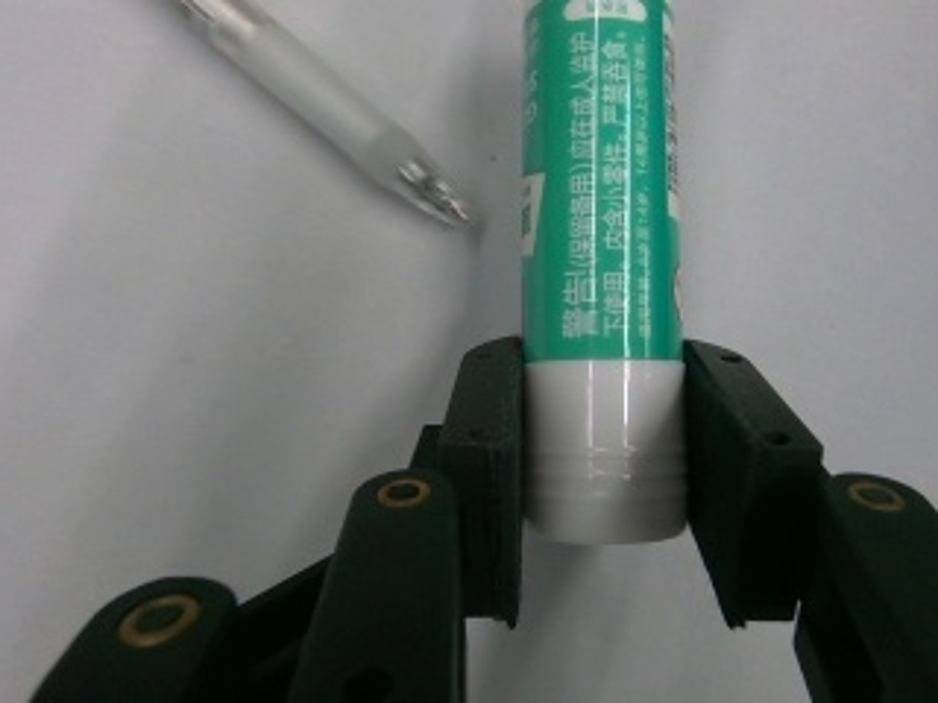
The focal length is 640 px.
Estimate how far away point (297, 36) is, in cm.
13.3
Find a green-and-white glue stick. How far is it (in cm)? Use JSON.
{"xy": [602, 338], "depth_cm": 7.9}
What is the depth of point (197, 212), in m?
0.13
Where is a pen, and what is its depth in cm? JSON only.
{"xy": [244, 33], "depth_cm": 12.2}
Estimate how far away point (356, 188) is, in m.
0.13
